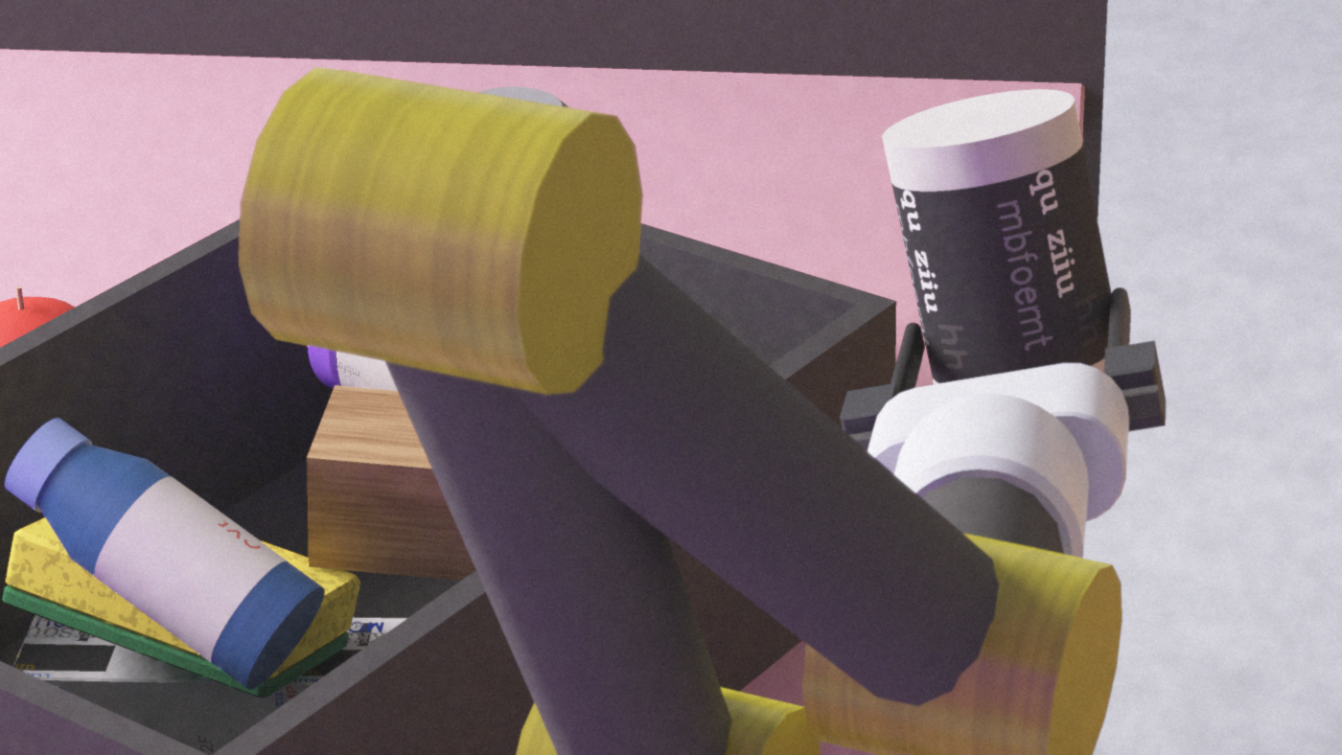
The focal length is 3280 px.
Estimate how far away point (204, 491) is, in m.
1.344
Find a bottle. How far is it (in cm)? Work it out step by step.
Position in the image: (1001, 234)
Edge pixels: (908, 260), (1097, 223)
Apparent size = √((1097 − 908)² + (260 − 223)²) = 193 px
Physical size ≈ 6.4 cm
Depth = focal length × physical size / apparent size = 3280 × 6.4 / 193 = 108.8 cm
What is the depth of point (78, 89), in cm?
174.9
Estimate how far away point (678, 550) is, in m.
1.175
